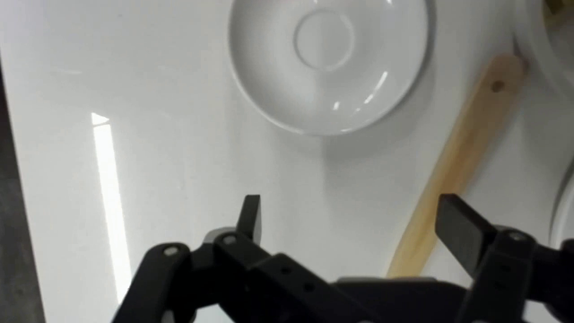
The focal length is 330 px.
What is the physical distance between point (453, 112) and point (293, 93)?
105 mm

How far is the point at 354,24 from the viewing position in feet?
0.658

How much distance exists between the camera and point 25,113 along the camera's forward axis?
214 mm

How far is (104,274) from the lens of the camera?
23.2 centimetres

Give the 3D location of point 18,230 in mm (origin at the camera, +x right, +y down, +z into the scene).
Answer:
(-864, 215, 1053)

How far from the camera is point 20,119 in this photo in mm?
214

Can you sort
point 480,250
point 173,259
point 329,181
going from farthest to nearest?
1. point 329,181
2. point 480,250
3. point 173,259

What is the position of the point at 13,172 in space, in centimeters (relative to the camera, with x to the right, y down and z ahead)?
(-85.0, 2.8, 101.7)

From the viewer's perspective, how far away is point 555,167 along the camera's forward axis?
222 mm

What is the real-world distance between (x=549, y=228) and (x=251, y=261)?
9.16 inches

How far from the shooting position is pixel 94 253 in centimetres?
22.9

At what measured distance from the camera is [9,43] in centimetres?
20.7

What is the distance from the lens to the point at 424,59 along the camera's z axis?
20.9 centimetres

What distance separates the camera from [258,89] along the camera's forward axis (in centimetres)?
20.3

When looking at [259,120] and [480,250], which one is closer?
[480,250]

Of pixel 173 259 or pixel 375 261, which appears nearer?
pixel 173 259

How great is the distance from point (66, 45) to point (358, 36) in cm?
18.3

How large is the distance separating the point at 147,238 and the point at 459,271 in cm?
22.0

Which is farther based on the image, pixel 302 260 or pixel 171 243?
pixel 302 260

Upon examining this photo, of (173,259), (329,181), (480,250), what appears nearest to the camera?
(173,259)

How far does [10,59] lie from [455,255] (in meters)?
0.278

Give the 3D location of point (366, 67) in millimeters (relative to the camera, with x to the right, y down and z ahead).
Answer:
(48, -59, 203)

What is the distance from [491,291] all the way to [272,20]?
0.176 metres
